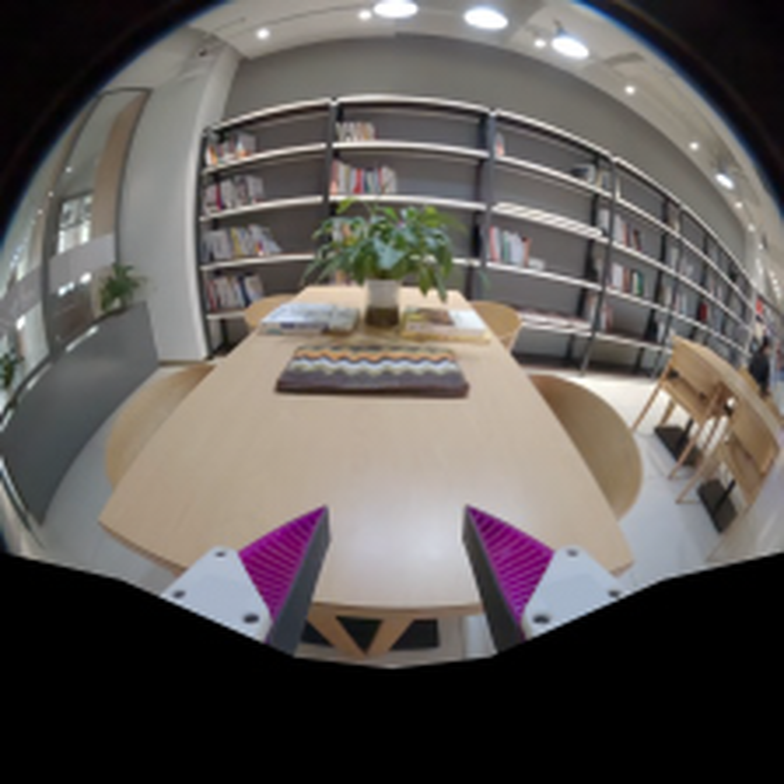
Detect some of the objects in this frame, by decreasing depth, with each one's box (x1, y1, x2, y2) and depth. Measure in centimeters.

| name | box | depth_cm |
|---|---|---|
| wooden chair | [469, 301, 522, 350] | 119.4 |
| wooden chair | [245, 294, 294, 329] | 107.3 |
| book | [399, 304, 490, 343] | 76.2 |
| wooden chair | [528, 374, 644, 518] | 50.6 |

